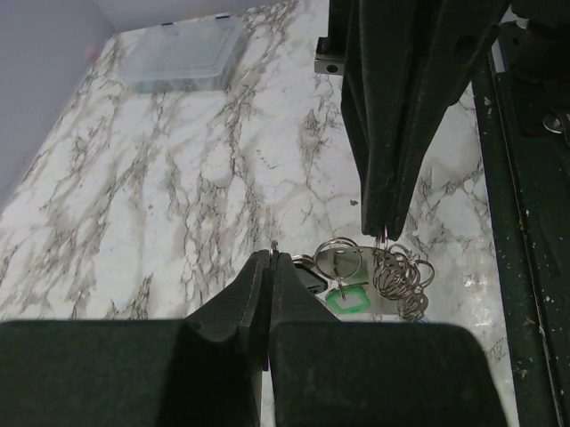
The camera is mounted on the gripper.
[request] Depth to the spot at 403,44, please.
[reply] approximately 12.3 centimeters
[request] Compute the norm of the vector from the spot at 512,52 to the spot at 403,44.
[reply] approximately 42.8 centimeters
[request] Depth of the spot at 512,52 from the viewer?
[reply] approximately 44.0 centimeters
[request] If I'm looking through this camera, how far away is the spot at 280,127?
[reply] approximately 49.1 centimeters
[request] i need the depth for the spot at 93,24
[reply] approximately 74.8 centimeters
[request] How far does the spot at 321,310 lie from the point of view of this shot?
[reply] approximately 8.7 centimeters
